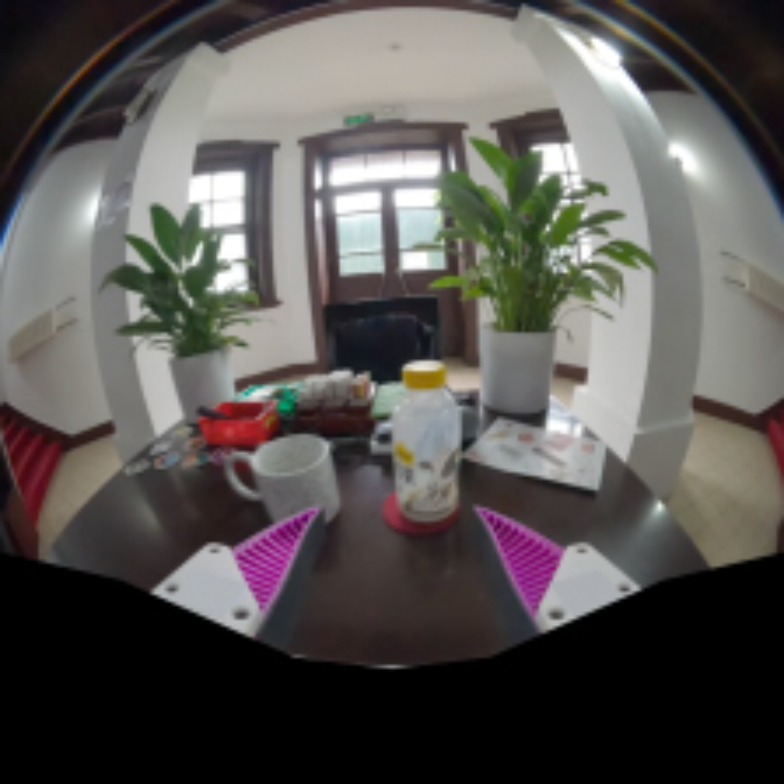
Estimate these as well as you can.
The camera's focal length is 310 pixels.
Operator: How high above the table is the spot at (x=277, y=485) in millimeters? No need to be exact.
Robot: around 69 millimeters
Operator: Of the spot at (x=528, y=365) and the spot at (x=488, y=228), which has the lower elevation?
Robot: the spot at (x=528, y=365)
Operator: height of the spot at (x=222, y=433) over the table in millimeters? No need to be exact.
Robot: around 27 millimeters
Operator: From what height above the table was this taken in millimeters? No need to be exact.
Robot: around 246 millimeters
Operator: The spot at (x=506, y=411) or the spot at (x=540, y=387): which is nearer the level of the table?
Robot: the spot at (x=506, y=411)
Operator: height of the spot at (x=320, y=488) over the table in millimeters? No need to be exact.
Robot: around 51 millimeters
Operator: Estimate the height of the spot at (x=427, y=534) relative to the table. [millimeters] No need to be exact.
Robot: around 0 millimeters
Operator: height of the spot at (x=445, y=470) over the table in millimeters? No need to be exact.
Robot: around 73 millimeters
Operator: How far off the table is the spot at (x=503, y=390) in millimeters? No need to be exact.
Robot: around 45 millimeters
